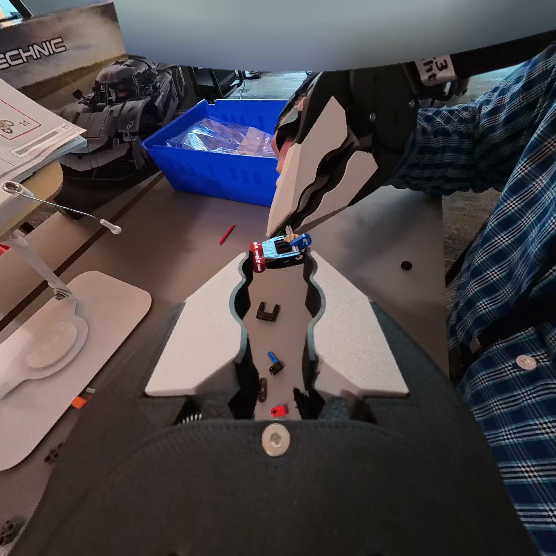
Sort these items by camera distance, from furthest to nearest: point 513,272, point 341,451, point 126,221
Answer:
point 126,221, point 513,272, point 341,451

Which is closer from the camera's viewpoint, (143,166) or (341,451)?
(341,451)

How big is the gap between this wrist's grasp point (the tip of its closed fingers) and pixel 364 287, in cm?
19.9

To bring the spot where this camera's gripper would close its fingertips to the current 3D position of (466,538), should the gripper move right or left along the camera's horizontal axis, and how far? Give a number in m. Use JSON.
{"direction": "right", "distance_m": 0.030}

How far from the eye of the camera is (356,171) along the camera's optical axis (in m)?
0.178

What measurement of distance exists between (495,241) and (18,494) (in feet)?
1.681

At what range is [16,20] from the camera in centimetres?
34.0

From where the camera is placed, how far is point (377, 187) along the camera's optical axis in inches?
7.46

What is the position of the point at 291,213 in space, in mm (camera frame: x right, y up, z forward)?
(9, 45, 163)

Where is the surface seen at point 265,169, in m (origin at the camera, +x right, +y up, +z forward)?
(-0.018, 0.167, 0.359)

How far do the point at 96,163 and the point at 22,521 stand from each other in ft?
1.758

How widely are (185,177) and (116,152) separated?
0.170m

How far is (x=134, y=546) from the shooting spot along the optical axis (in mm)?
37

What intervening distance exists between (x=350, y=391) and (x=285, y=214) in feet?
0.413

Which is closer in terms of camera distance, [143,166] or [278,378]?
[278,378]

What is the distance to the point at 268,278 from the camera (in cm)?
34.0

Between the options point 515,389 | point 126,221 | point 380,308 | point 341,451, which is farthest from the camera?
point 126,221

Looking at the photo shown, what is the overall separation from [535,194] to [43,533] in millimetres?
313

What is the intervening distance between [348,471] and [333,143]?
0.179 m

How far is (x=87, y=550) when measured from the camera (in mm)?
36

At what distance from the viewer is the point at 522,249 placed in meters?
0.190

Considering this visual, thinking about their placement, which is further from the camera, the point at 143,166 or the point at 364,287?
the point at 143,166

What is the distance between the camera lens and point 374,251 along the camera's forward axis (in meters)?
0.344

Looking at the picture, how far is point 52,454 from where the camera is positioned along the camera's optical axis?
23.3cm

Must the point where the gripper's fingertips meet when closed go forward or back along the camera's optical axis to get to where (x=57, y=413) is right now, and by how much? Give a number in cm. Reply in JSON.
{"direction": "forward", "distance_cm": 10.9}

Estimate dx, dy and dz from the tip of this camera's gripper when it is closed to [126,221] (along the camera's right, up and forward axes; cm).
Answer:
(-30.3, 9.8, 31.4)

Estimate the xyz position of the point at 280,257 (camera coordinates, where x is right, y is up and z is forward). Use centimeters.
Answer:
(0.1, 1.2, 13.6)
